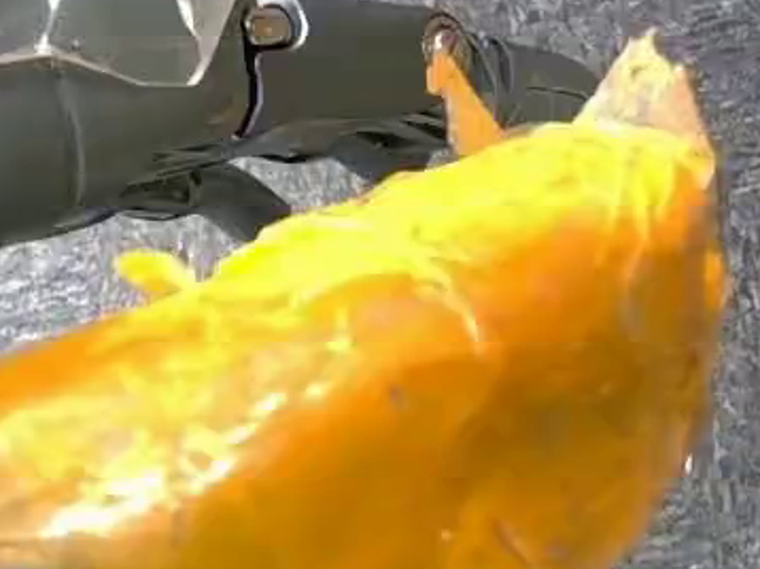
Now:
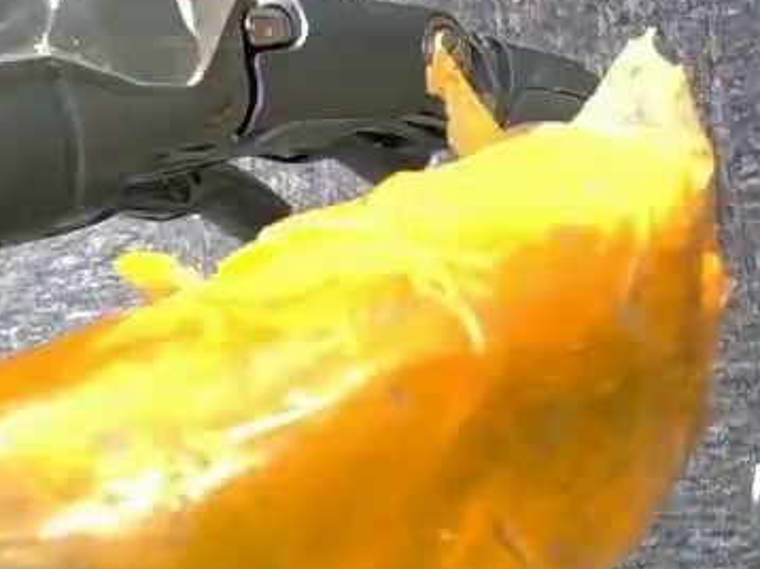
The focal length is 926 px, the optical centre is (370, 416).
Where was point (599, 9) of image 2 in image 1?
[510, 8]
